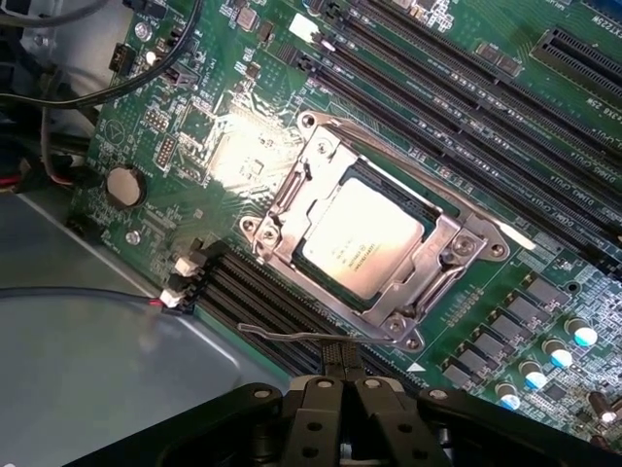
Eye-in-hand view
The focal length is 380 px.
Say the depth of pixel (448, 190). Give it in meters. Approximately 0.151 meters
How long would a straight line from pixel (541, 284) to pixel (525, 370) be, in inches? Approximately 1.6 inches
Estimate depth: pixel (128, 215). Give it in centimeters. Approximately 20.1 centimeters
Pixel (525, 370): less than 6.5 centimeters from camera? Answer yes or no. No
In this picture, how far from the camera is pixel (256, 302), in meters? Approximately 0.189 meters
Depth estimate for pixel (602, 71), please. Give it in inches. Approximately 4.8 inches
